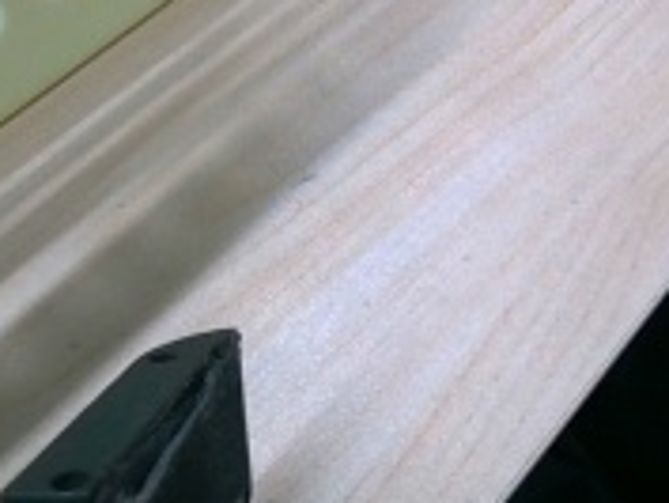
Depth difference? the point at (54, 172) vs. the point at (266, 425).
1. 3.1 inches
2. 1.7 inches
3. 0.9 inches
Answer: 3. 0.9 inches
